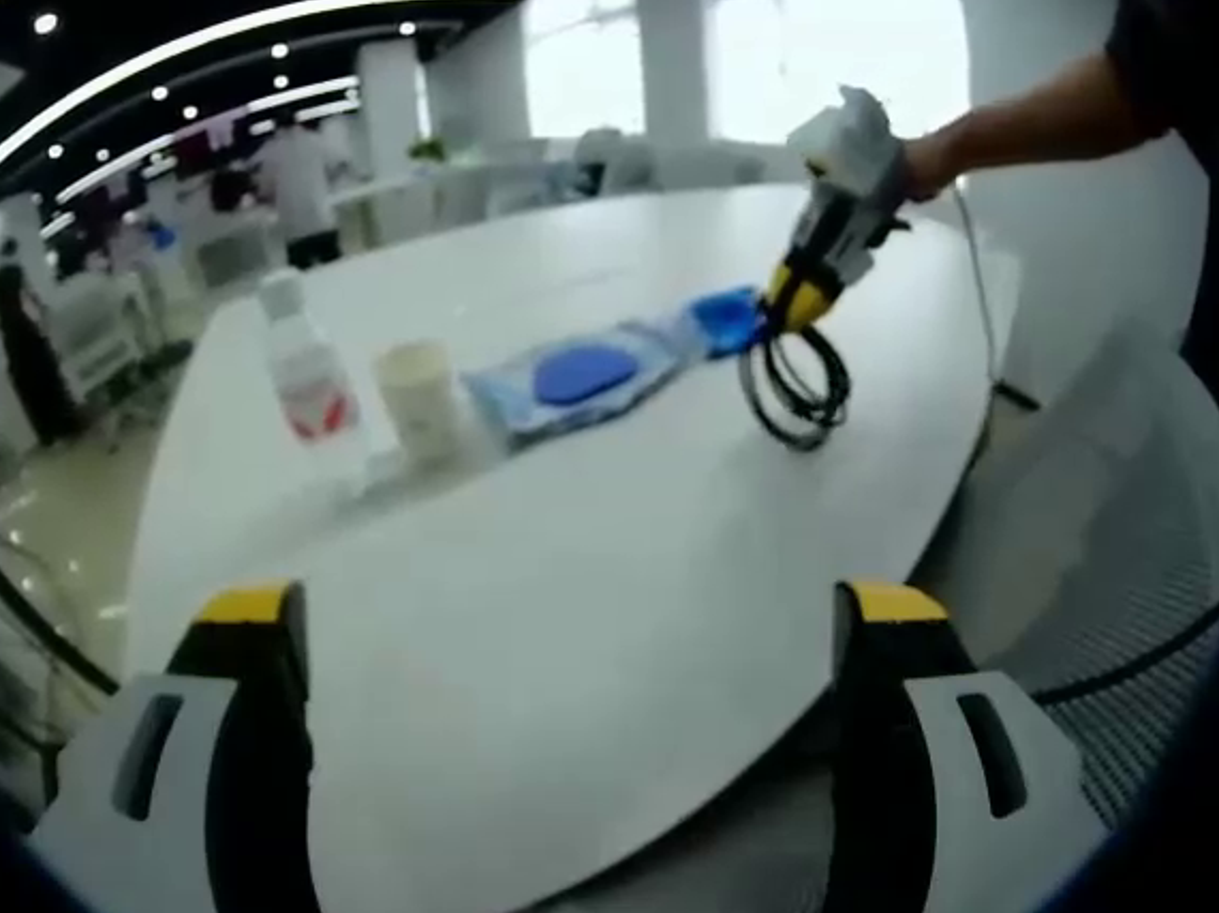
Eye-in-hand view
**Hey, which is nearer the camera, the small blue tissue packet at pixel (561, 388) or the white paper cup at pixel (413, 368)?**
The white paper cup, by the look of it.

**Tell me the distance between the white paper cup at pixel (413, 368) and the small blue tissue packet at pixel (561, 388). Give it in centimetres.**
14.3 centimetres

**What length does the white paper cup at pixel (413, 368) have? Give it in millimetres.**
About 96 millimetres.

